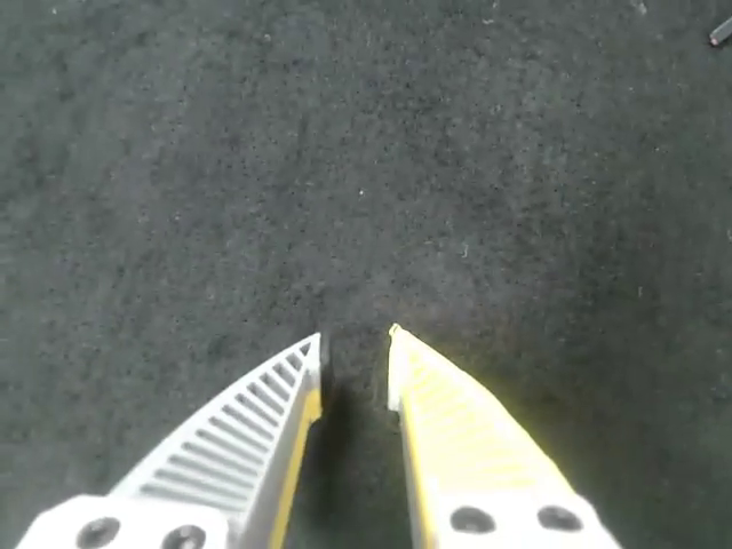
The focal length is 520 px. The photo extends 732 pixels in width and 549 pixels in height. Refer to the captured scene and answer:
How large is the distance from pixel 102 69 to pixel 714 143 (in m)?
0.185

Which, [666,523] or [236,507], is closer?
[236,507]

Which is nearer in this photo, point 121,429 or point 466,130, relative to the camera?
point 121,429

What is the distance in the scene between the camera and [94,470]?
0.430ft

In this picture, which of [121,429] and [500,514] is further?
[121,429]

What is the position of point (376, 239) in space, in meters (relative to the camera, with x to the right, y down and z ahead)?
(0.007, -0.008, 0.147)

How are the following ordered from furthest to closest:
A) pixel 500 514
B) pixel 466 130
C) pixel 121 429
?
1. pixel 466 130
2. pixel 121 429
3. pixel 500 514

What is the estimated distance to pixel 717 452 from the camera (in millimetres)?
147

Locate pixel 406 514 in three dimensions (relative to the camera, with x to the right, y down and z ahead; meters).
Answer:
(0.014, 0.064, 0.137)

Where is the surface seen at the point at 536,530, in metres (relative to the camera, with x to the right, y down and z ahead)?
(0.025, 0.036, 0.071)

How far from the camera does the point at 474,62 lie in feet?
0.522

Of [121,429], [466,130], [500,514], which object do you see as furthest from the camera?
[466,130]

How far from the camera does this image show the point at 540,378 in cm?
14.6

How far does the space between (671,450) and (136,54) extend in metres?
0.189

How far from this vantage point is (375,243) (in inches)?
5.79

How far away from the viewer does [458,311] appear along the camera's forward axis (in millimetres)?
146

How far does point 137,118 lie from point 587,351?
143 mm

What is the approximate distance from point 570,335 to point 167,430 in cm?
11.3

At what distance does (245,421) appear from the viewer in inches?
3.82

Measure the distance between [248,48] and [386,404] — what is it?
0.359 feet

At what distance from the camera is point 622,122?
161 millimetres

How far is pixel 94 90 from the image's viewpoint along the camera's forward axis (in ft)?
0.483
